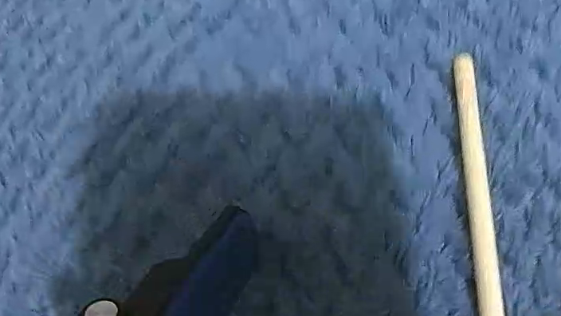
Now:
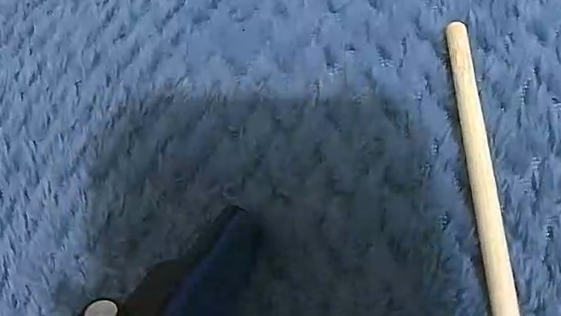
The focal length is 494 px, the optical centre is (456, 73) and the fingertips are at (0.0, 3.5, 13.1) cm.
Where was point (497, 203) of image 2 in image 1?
[491, 230]
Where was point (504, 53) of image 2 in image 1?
[506, 88]
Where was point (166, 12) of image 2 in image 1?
[181, 18]
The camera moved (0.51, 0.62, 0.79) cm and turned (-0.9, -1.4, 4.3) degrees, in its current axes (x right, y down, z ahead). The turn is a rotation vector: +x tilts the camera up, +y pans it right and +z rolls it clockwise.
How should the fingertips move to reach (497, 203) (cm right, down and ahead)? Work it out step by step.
Match in image 1: (491, 230)
Lens distortion: too large to triangulate
Depth ≈ 11.2 cm
Right of the camera = (x - centre x) * depth / focal length = (497 - 456) * 11.2 / 494 = 0.9 cm
Down from the camera = (y - centre y) * depth / focal length = (203 - 73) * 11.2 / 494 = 2.9 cm
From the fingertips = (right, down, depth) - fingertips = (0.9, 2.9, 11.2) - (0.0, 3.5, 13.1) = (0.9, -0.6, -1.9) cm
Is that point where the fingertips would close? yes
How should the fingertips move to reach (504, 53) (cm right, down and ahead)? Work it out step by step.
Match in image 1: (506, 88)
Lens distortion: small
With the camera's turn undone = (506, 88) rotated by (0.9, 1.4, -4.3) degrees = (519, 76)
Shift in y = 76 - 53 = 23 px
Pixels from centre = 76 - 73 = 3 px
Depth = (focal length * move down - pixels from centre * move ahead) / shift = (494 * 0.62 - 3 * 0.79) / 23 = (306.28 - 2.37) / 23 = 303.91 / 23 = 13.2 cm
Right of the camera = (x - centre x) * depth / focal length = (504 - 456) * 13.2 / 494 = 1.3 cm
Down from the camera = (y - centre y) * depth / focal length = (53 - 73) * 13.2 / 494 = -0.5 cm
From the fingertips = (right, down, depth) - fingertips = (1.3, -0.5, 13.2) - (0.0, 3.5, 13.1) = (1.3, -4.0, 0.1) cm
Is that point where the fingertips would close? no
